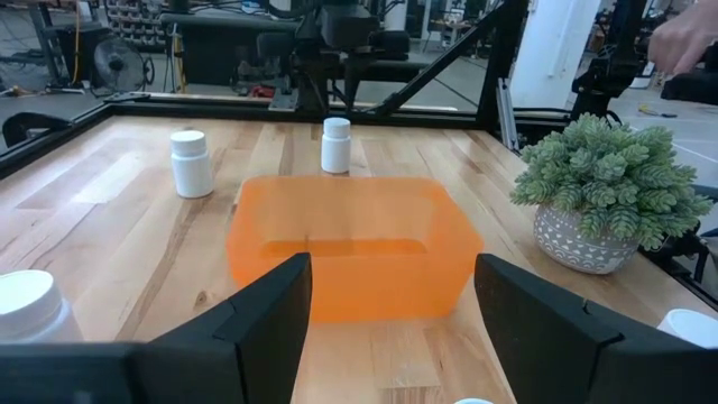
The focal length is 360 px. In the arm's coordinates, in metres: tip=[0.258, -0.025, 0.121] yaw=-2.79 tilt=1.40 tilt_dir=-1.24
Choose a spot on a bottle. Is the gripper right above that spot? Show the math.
Bottle: at (34, 309)
Spot straight below the gripper: below the image
Offset right in the image ≈ -0.179 m
Offset up in the image ≈ 0.054 m
Image right, in the arm's axes = (cos(yaw), sin(yaw)) = (cos(-2.79), sin(-2.79)) = (-0.939, -0.344)
Image up, in the arm's axes = (-sin(yaw), cos(yaw)) = (0.344, -0.939)
Move = offset right · image right + offset up · image up = -0.179 · (-0.939, -0.344) + 0.054 · (0.344, -0.939) = (0.187, 0.011) m
Target = tip + move = (0.258, -0.025) + (0.187, 0.011) = (0.445, -0.014) m
Length of the move = √(0.187² + 0.011²) = 0.187 m
Lined up (within 0.02 m)? 0.187 ≥ 0.02, so no
